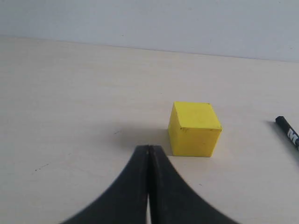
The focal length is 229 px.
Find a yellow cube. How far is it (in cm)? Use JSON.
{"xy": [194, 129], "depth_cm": 31.9}
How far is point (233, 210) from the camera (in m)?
0.288
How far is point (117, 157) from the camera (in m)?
0.336
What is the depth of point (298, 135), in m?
0.405
